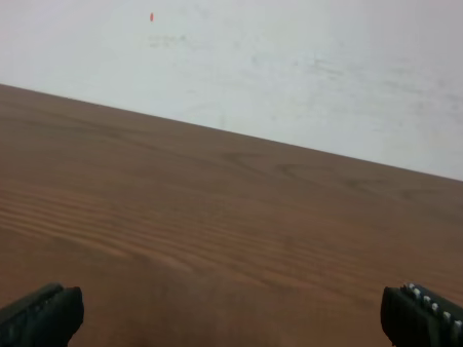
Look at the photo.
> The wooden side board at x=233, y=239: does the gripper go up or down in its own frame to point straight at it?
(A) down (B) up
(A)
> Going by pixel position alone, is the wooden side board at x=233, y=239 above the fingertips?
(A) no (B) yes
(B)
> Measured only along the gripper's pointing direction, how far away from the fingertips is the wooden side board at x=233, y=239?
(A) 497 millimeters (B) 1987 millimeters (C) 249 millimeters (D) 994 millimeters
(C)
